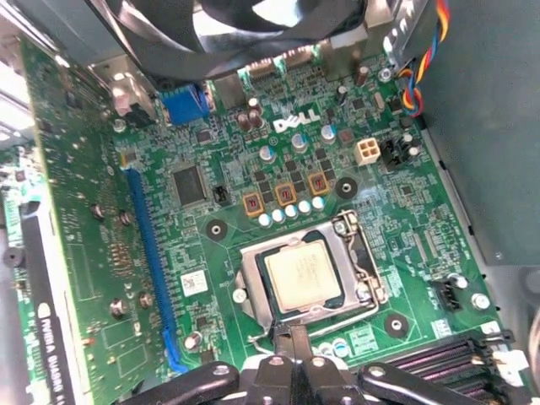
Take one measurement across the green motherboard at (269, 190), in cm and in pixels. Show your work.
Physical size ≈ 18.3 cm
Edge pixels: (57, 224), (435, 165)
Size in the image = √((435 - 57)² + (224 - 165)²) = 383 px
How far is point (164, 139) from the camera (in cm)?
19.9
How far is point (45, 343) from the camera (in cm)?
11.2
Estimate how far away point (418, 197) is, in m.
0.182
